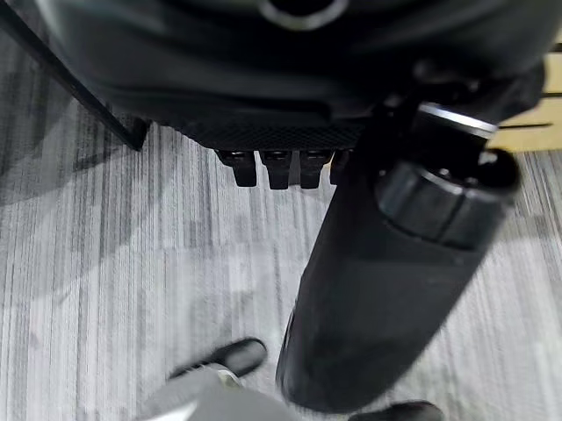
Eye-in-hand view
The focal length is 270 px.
Estimate the real-world distance between the point at (90, 127) and the point at (174, 187). around 11 in
Taking depth into account, what's the distance between the point at (240, 325) and the point at (260, 206)? around 11 in
what is distance of the point at (27, 333) to the camera around 22 in
Of the point at (240, 325) and the point at (412, 19), which has the smaller depth? the point at (412, 19)
Is the point at (260, 206) less than 48 in out from the lens? yep
i need the depth for the point at (174, 187) around 25 in
Compute the depth of the point at (70, 237) in camera coordinates. around 24 in
what is distance of the point at (90, 127) to the camera around 26 in
